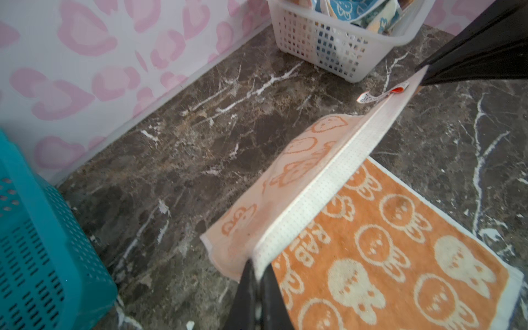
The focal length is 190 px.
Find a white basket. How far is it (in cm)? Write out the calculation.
Location: (341, 47)
Endpoints: (276, 41), (409, 41)
Apparent size = 409 − 276 = 133 px
Real size ≈ 23.2 cm
Distance from the camera = focal length × real size ÷ apparent size = 190 × 23.2 ÷ 133 = 33.1 cm
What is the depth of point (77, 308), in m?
0.131
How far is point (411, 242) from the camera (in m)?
0.242
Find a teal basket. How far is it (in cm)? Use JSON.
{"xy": [48, 303], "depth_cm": 22.0}
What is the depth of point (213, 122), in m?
0.333
